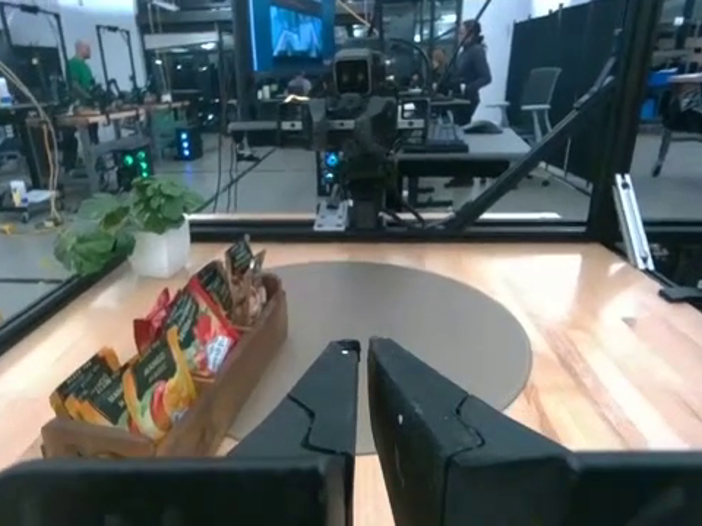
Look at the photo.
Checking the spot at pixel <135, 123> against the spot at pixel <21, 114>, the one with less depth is the spot at pixel <21, 114>.
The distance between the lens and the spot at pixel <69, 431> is 25.4cm.
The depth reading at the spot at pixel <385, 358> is 9.2cm.
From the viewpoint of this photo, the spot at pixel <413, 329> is 49.6cm away.
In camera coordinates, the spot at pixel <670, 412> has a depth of 37.7cm.
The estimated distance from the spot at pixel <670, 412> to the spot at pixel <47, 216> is 446.9cm.
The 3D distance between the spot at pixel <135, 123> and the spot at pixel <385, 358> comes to 506.2cm.
